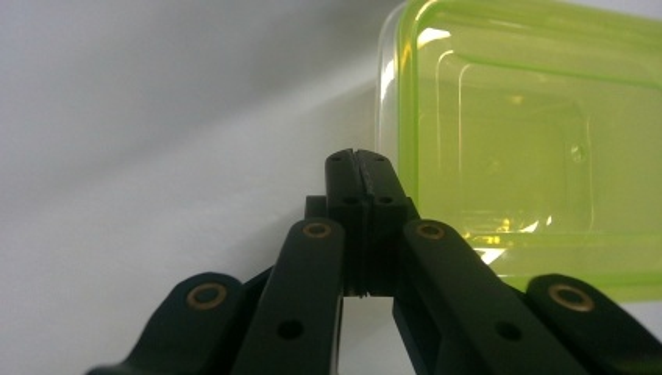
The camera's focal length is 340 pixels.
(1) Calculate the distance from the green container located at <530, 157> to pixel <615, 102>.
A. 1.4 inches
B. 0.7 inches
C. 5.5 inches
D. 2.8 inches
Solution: D. 2.8 inches
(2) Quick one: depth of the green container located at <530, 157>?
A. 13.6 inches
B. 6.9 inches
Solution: B. 6.9 inches
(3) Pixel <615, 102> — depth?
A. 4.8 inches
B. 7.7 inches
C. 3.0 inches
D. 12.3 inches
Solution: B. 7.7 inches
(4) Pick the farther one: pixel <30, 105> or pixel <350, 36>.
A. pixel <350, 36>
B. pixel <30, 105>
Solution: A. pixel <350, 36>
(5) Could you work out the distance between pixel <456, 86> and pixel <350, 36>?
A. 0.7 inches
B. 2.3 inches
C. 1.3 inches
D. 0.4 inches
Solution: B. 2.3 inches
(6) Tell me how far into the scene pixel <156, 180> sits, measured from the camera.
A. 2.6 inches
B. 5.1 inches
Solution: B. 5.1 inches
